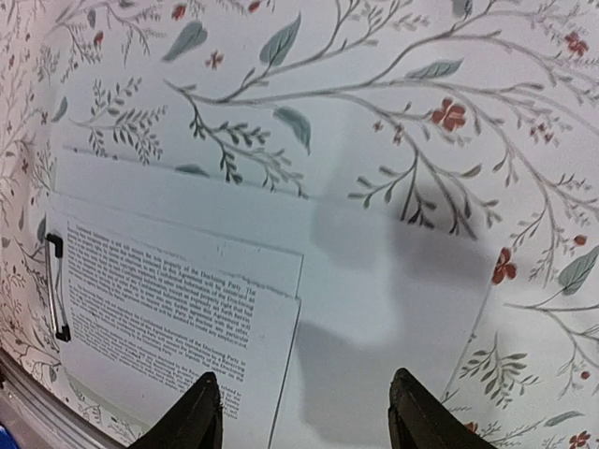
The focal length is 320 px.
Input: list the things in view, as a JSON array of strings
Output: ["floral-patterned surface", "printed page", "blank white paper", "black and silver clip-like fastener", "black gripper fingers"]
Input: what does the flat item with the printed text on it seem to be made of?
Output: It looks like it's made of paper.
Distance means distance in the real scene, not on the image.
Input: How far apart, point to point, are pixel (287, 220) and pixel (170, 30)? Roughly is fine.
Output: 0.14 metres or so.
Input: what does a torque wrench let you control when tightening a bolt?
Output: how much torque is applied
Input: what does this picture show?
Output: Two black gripper fingers reach over some white papers, one covered in printed text, on a white surface with a leaf and flower pattern.
